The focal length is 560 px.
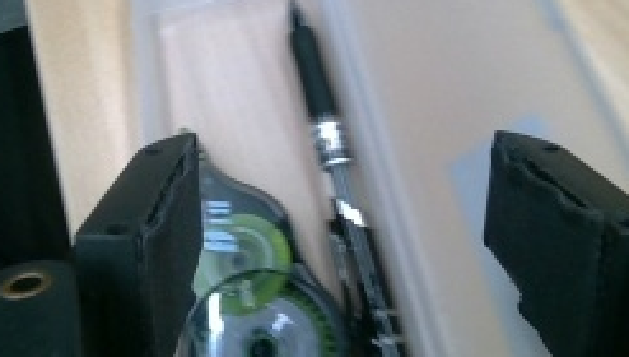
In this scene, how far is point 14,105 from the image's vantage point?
0.994 ft

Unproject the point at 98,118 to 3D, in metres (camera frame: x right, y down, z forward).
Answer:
(-0.083, -0.023, 0.208)

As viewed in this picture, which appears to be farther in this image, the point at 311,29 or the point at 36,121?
the point at 36,121

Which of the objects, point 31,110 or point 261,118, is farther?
point 31,110

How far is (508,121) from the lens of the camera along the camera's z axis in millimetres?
202

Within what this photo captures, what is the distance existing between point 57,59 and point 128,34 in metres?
0.03

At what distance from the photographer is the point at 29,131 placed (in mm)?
299

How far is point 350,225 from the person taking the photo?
0.610ft

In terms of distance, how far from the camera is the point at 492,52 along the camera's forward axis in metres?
0.21

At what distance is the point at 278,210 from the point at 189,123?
5.3 centimetres

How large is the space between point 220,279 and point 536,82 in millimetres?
135

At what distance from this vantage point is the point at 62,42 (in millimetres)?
221

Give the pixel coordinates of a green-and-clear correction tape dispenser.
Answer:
(261, 327)

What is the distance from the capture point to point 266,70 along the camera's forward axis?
0.697 feet

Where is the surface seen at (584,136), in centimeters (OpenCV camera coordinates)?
(9.6, -1.5, 19.9)

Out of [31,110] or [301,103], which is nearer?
[301,103]

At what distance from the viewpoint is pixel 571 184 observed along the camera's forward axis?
80 mm

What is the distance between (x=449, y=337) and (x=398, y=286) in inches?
0.84
